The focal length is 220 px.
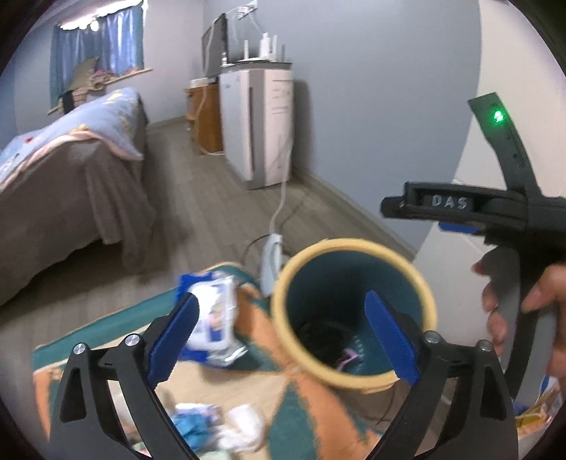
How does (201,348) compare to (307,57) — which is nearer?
(201,348)

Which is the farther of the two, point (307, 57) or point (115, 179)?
point (307, 57)

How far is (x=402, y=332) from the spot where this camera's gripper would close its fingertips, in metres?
0.076

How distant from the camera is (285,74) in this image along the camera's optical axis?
29.15 inches

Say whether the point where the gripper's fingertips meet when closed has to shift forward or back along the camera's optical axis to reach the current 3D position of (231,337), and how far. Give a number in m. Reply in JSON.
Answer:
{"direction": "forward", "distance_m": 0.110}

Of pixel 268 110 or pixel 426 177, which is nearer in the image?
pixel 426 177

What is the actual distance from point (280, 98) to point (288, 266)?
0.782 m

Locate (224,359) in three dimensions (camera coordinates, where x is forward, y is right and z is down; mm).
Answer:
(219, -69, 148)

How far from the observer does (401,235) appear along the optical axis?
66.6cm

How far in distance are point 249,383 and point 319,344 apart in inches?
10.23

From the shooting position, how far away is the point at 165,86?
6.855 feet

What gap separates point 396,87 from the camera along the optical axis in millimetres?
474

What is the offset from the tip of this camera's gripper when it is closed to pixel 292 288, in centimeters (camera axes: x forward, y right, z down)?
(20.5, 1.4, 5.1)

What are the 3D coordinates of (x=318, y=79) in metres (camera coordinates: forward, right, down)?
(0.727, 0.142, -0.636)

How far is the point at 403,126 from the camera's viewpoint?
1.698 ft

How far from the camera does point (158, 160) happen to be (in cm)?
137.1

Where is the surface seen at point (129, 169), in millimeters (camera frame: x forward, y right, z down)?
(620, -558, -233)

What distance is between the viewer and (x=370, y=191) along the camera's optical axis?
736 millimetres

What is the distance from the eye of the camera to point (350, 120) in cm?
68.9

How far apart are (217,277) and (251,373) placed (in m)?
0.142

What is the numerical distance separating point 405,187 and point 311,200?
870 millimetres

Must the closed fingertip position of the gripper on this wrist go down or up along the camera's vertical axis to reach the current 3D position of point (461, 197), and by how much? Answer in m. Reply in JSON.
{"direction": "up", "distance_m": 0.055}

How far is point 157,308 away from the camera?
28.7cm

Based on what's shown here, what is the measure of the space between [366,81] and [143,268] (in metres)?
0.988

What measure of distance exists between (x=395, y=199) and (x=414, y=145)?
0.514 m

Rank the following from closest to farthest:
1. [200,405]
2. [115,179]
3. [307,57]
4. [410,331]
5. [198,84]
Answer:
[410,331] < [200,405] < [115,179] < [307,57] < [198,84]

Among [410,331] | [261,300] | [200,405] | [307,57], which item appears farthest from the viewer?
[307,57]
